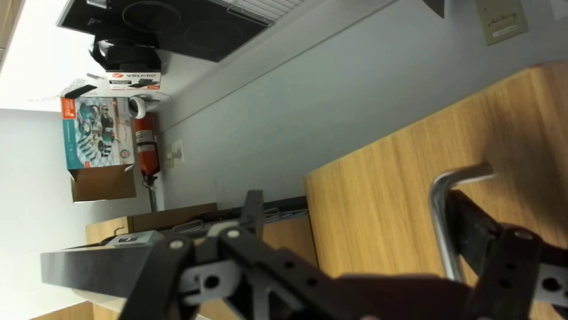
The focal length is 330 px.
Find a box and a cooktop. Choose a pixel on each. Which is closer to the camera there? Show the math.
Box: at (97, 127), depth ≈ 133.1 cm
Cooktop: at (196, 29), depth ≈ 96.2 cm
Comparison: 96.2 < 133.1
Answer: cooktop
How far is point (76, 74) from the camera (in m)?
1.126
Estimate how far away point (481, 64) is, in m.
0.713
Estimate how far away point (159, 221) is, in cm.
114.4
